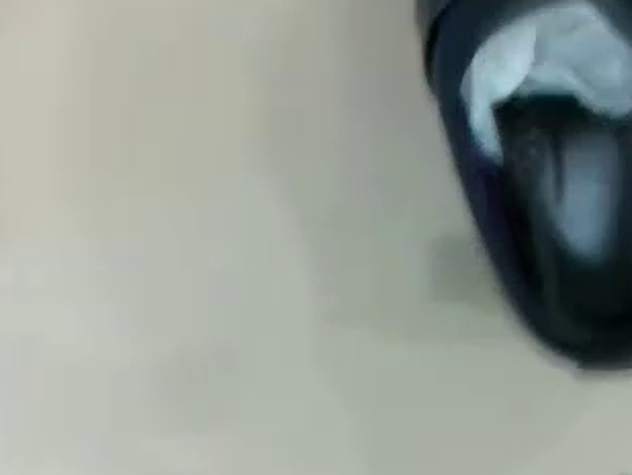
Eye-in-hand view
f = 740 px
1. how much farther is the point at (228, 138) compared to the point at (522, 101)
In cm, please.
About 13.1 cm.
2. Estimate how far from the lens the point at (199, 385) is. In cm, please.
About 36.0 cm.
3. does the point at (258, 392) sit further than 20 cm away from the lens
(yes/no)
Yes.
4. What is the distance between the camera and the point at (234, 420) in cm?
About 35.6 cm.
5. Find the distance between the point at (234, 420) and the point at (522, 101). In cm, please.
About 22.5 cm.
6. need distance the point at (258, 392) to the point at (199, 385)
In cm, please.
About 3.2 cm.
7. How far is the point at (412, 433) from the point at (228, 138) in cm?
About 15.7 cm.
